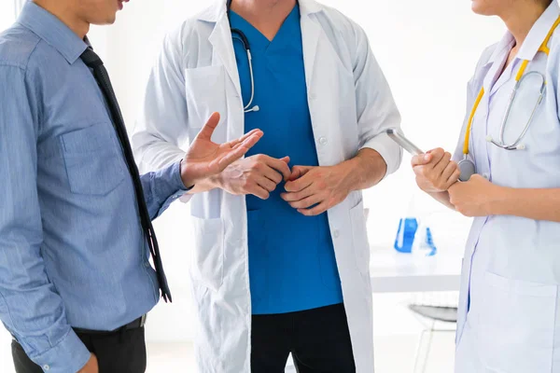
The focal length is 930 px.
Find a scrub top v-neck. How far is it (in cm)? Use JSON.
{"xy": [273, 220], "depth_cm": 210.1}
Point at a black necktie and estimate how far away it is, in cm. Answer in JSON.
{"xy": [131, 161], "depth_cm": 176.6}
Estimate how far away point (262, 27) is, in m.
2.159
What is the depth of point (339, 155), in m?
2.136
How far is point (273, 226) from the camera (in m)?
2.101
